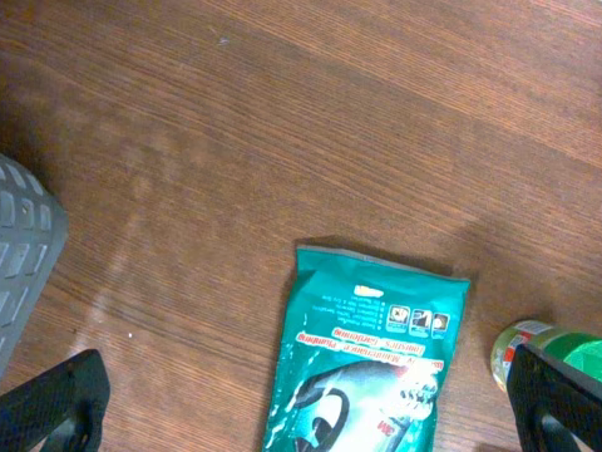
In the camera's view, which direction should the gripper travel to get farther from the green-lidded jar, left or right?
left

If you average the pixel positions of the green-lidded jar and the green packet @ (375, 309), is the result to the left or right of the green-lidded jar?
left

